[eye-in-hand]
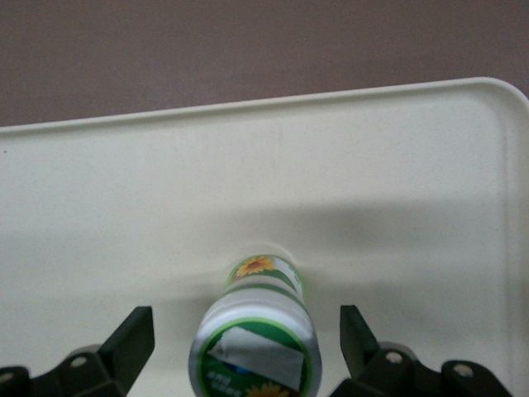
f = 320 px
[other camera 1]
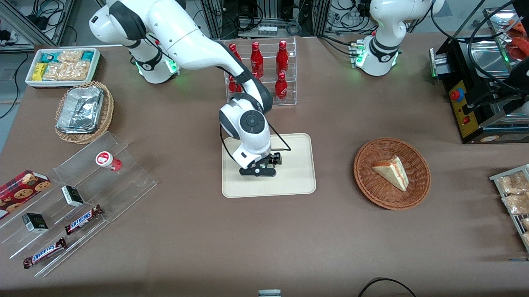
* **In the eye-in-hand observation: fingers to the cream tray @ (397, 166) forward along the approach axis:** 5.4 cm
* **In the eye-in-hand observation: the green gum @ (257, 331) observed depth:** 12.4 cm
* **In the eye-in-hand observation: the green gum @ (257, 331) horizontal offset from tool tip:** right 0.6 cm
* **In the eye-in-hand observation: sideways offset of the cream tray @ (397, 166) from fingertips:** right 9.0 cm
